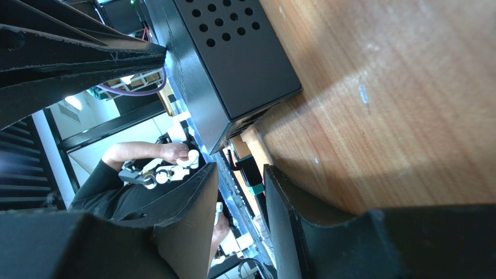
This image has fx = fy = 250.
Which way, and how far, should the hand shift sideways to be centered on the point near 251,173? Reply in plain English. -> Approximately 0.4 cm right.
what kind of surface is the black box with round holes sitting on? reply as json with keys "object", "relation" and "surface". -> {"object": "black box with round holes", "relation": "on", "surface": "wooden tabletop"}
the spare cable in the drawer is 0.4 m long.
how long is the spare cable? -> 0.4 m
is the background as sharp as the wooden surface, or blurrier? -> a bit blurrier
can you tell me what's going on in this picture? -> a tilted close-up from a gripper's camera shows its dark fingers near a black box with round holes on a wooden surface, with a person in dark clothes in the background.
